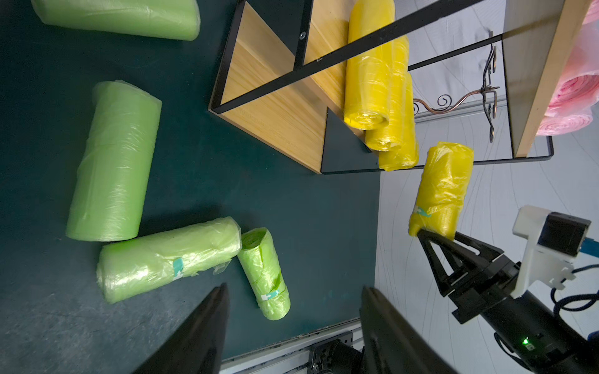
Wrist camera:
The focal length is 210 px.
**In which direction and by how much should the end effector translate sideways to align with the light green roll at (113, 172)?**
left 166 millimetres

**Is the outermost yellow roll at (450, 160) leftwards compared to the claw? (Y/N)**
N

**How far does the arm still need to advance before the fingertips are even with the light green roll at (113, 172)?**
around 111 millimetres

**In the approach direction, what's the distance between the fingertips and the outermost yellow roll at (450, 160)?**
around 207 millimetres

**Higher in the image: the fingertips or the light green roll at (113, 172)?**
the light green roll at (113, 172)

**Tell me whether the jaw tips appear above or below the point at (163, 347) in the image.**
above

